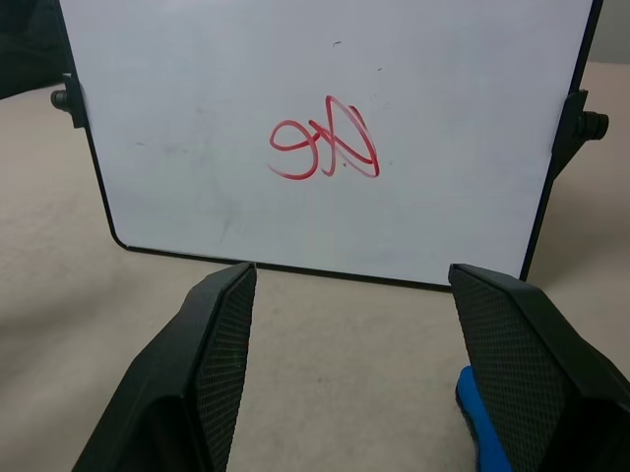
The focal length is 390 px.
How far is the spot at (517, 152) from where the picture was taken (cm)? 19.4 cm
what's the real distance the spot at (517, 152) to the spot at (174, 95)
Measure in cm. 18.7 cm
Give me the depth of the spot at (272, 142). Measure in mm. 220 mm
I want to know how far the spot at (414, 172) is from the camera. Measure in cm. 21.0 cm
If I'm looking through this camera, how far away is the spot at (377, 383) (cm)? 18.8 cm
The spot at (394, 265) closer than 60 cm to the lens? yes
